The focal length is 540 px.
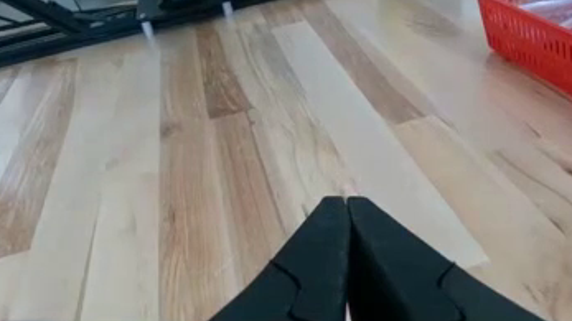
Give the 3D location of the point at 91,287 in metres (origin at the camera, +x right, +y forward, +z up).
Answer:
(-0.115, 0.322, -0.075)

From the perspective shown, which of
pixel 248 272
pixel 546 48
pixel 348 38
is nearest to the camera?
pixel 248 272

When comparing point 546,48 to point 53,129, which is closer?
point 546,48

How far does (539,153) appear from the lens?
345 millimetres

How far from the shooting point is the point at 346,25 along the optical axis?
59.1 centimetres

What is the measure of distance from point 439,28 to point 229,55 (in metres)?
0.223

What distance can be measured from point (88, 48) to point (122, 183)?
349mm

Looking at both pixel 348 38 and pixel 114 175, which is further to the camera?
pixel 348 38

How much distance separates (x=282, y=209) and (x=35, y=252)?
166 millimetres

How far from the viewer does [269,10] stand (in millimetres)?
684

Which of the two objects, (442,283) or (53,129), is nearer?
(442,283)

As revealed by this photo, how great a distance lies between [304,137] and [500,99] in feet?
0.508

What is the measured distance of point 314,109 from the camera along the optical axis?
17.68 inches

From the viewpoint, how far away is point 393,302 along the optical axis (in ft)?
0.229

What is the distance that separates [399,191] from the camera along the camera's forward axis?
34.0 cm

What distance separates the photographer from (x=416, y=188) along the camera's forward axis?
0.340 metres

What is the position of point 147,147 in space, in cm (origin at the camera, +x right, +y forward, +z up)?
(-11.5, 44.7, 1.1)

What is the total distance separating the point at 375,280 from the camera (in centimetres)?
7.7

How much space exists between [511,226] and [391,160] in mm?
96

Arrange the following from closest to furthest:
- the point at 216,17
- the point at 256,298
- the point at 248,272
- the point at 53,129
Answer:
the point at 256,298 → the point at 248,272 → the point at 53,129 → the point at 216,17

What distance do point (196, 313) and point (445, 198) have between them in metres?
0.161

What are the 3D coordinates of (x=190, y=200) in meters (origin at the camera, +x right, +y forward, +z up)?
(-0.066, 0.375, -0.027)

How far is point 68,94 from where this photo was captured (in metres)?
0.573
